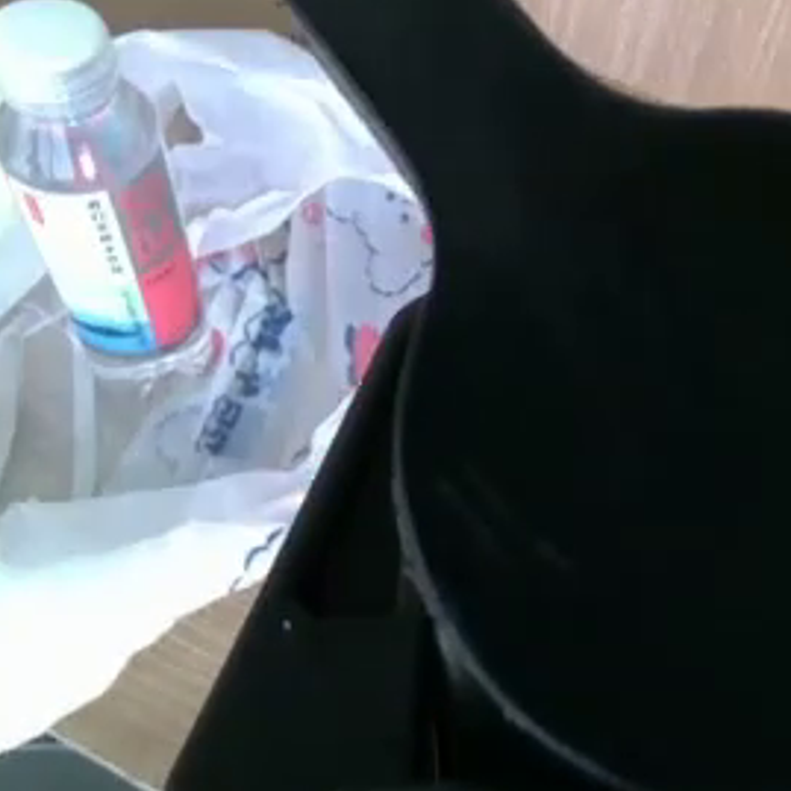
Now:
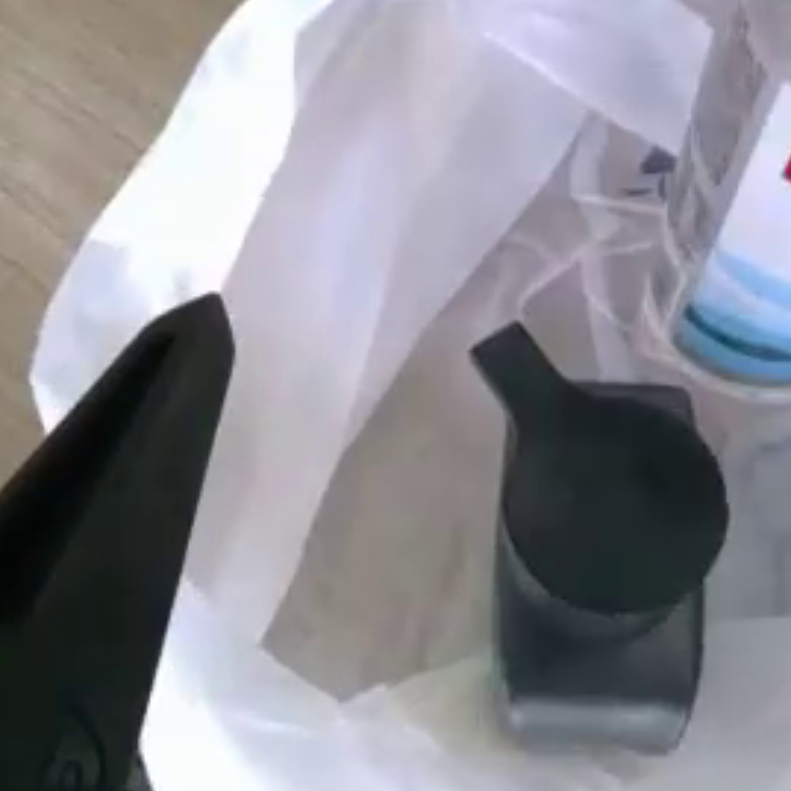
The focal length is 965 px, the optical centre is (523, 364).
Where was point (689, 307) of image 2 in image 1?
[73, 314]
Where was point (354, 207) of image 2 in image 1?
out of view
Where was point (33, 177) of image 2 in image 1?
out of view
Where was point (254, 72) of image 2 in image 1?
out of view
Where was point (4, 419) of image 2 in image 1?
out of view
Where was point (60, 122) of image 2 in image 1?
out of view
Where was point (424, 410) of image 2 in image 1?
out of view
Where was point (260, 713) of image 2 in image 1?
out of view
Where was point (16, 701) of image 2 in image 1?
on the gripper
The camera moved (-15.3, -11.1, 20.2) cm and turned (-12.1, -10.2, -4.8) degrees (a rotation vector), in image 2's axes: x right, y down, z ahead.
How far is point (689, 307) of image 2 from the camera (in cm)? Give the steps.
In image 1: (73, 314)
Lens distortion: small
Corrected for the turn = (73, 314) rotated by (12.1, 10.2, 4.8) degrees = (270, 84)
Disparity in x = 270 − 689 = -419 px
Pixels from centre = 270 − 523 = -253 px
Depth = (focal length × move right − pixels from centre × move ahead) ÷ disparity = (965 × (-15.3) − (-253) × 20.2) ÷ (-419) = (-14764.5 − (-5110.6)) ÷ (-419) = -9653.9 ÷ (-419) = 23.0 cm
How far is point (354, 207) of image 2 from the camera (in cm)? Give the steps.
In image 1: out of view, so can't triangulate
Depth ≈ 25.7 cm
